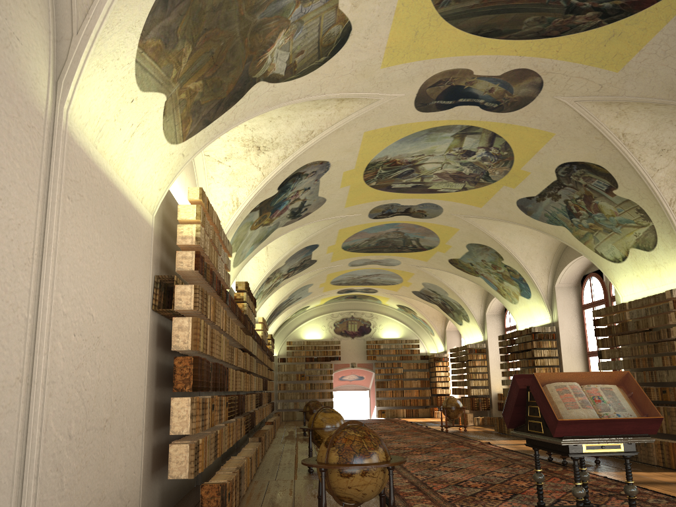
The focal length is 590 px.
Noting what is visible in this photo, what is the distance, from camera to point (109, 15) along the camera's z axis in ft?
16.5

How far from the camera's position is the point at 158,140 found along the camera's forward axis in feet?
23.6

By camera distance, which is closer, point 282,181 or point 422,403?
point 282,181

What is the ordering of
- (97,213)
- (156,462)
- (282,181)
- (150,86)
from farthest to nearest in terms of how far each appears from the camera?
(282,181) → (156,462) → (150,86) → (97,213)

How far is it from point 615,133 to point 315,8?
7552 mm

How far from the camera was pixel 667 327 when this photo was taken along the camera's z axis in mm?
14429

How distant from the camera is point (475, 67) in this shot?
34.8ft

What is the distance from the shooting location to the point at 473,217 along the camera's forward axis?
19.0 m

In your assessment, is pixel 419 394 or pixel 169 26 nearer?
pixel 169 26

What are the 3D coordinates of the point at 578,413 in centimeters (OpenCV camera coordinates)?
(277, 171, 675)

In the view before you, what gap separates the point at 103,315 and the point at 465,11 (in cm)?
686

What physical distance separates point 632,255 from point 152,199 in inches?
495

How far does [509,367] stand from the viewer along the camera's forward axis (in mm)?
22820

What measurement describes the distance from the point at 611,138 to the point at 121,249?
10274 mm

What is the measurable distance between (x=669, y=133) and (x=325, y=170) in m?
7.36

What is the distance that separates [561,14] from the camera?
9.15 metres

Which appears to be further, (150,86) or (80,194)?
(150,86)

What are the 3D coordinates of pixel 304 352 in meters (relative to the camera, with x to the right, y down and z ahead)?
(-2.13, 5.45, 36.66)

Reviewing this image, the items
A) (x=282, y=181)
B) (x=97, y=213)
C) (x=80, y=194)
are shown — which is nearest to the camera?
(x=80, y=194)

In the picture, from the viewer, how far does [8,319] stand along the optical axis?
13.6ft

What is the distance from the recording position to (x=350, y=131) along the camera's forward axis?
1224 centimetres

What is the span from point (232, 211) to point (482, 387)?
20.1m

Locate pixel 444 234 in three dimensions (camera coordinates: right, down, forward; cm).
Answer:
(389, -114, 2134)
